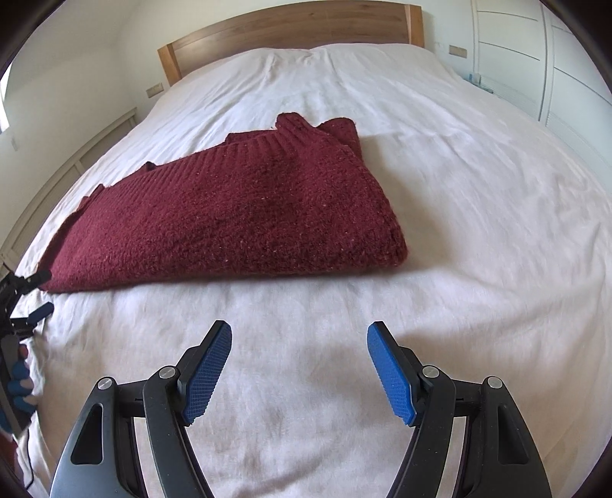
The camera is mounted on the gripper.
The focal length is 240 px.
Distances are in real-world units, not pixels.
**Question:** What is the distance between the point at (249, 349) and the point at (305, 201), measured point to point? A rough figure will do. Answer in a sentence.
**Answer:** In the real scene, the point at (249, 349) and the point at (305, 201) are separated by 0.11 meters, point to point.

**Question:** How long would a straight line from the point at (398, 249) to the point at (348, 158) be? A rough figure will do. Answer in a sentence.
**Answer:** The 3D distance between the point at (398, 249) and the point at (348, 158) comes to 0.09 meters.

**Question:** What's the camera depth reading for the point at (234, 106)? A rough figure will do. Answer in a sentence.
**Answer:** From the look of it, the point at (234, 106) is 0.51 meters from the camera.

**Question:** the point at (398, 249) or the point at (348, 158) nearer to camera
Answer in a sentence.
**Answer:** Between the point at (398, 249) and the point at (348, 158), the one closer to the camera is the point at (398, 249).

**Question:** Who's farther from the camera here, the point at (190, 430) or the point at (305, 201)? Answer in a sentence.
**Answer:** When the point at (190, 430) and the point at (305, 201) are compared by camera distance, the farther is the point at (305, 201).

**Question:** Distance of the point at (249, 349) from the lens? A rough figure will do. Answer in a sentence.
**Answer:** The point at (249, 349) is at a depth of 0.14 meters.

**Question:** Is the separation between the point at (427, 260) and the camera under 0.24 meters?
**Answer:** Yes.

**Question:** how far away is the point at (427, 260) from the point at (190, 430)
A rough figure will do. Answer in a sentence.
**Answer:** Going straight from the point at (190, 430) to the point at (427, 260) covers 0.20 meters.

